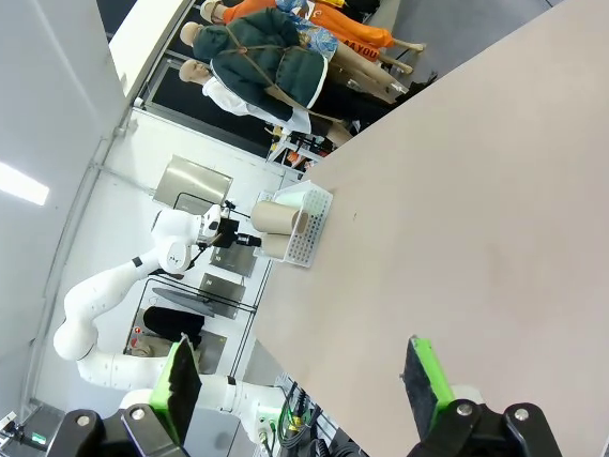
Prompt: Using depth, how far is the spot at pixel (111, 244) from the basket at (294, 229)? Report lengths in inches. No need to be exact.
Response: 150 in

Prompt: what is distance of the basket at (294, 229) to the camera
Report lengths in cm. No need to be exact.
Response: 91 cm

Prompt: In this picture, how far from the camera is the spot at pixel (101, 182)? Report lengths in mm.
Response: 4011 mm

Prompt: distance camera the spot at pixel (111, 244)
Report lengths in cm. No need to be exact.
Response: 404 cm

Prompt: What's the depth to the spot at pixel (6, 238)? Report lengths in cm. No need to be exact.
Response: 230 cm

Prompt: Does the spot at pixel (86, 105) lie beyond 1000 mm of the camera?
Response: Yes

